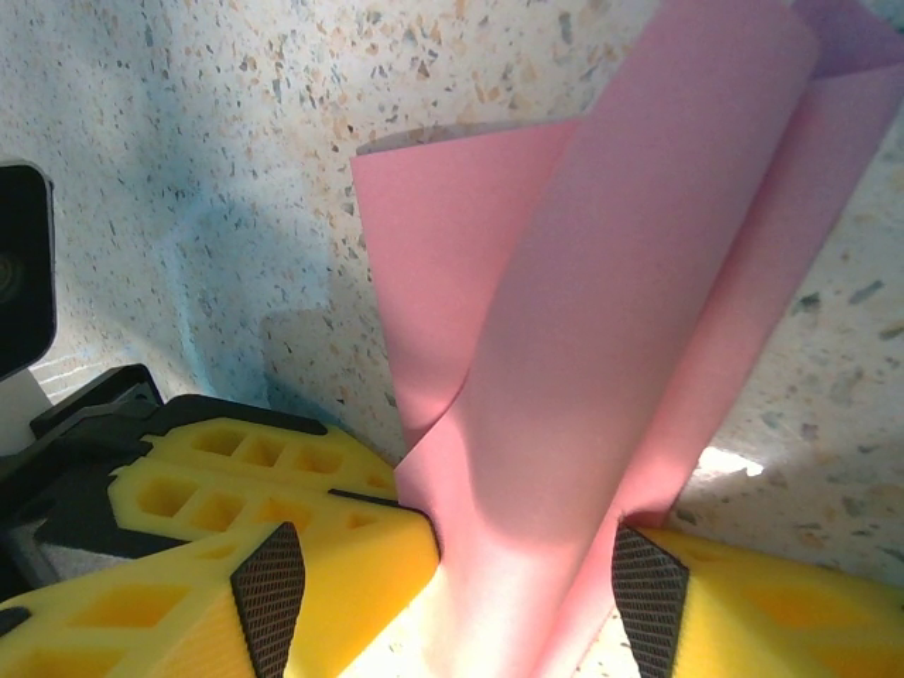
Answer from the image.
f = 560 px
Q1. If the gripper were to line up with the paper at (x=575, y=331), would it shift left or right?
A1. Right

